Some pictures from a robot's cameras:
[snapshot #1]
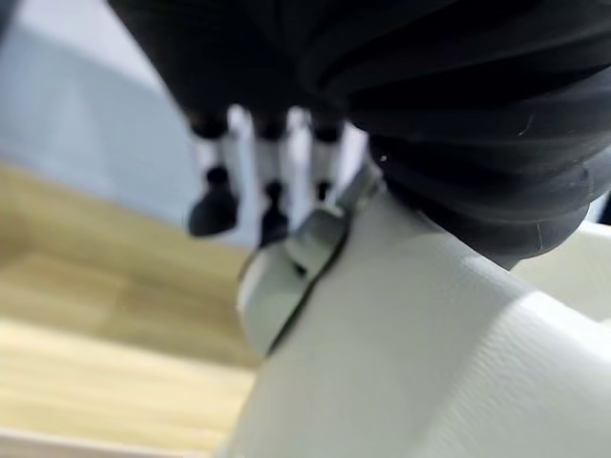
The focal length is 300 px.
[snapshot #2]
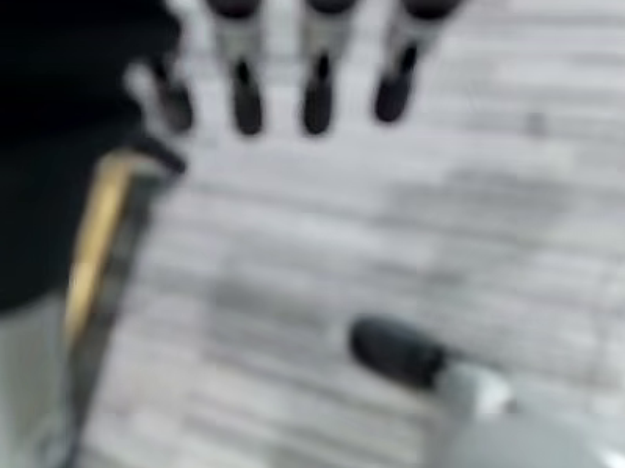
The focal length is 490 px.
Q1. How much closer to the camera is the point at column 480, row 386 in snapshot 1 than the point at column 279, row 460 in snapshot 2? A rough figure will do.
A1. 54 centimetres

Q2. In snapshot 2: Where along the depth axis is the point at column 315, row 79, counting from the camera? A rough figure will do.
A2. 16 centimetres

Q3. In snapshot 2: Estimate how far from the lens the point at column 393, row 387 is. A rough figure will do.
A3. 58 centimetres

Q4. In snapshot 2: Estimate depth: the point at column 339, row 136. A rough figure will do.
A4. 66 centimetres

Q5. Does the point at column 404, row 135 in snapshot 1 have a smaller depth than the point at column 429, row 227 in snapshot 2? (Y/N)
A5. Y

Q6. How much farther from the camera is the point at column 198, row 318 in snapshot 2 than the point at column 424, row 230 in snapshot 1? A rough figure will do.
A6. 58 centimetres

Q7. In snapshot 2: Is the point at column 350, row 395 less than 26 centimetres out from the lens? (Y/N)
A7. N

